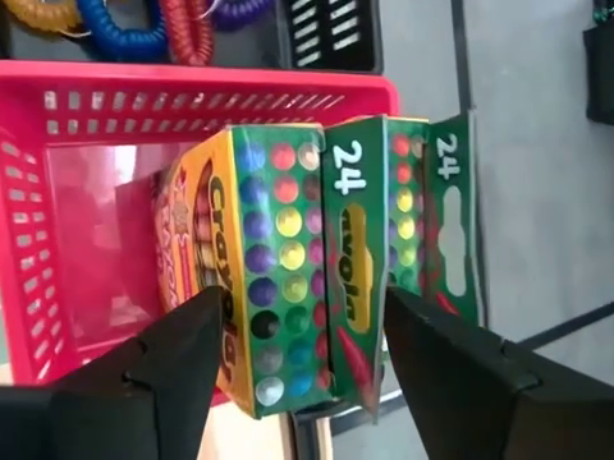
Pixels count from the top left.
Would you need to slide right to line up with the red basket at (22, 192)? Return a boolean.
False
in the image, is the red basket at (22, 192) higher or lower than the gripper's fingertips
Higher.
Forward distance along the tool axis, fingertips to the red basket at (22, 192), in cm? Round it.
3 centimetres.
